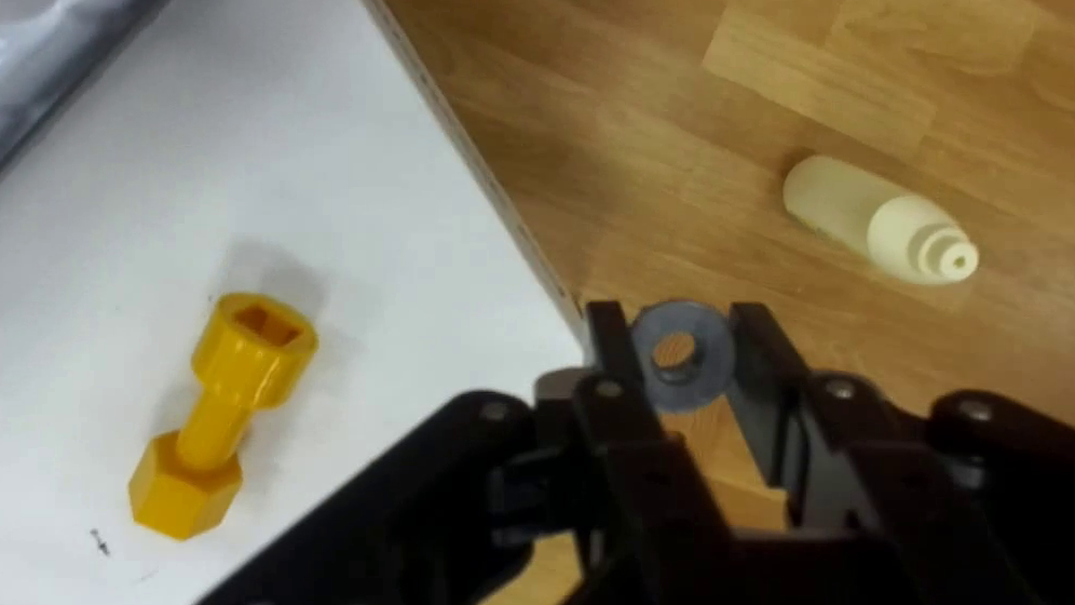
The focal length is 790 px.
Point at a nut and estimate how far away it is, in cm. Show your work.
Location: (180, 497)
Opposite edges: (136, 468), (228, 506)
Size in the image = √((228 − 136)² + (506 − 468)²) = 100 px
Physical size ≈ 2.8 cm
Depth = focal length × physical size / size in the image = 790 × 2.8 / 100 = 22.1 cm
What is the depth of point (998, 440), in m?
0.112
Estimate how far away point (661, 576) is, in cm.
7.9
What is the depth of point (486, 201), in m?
0.230
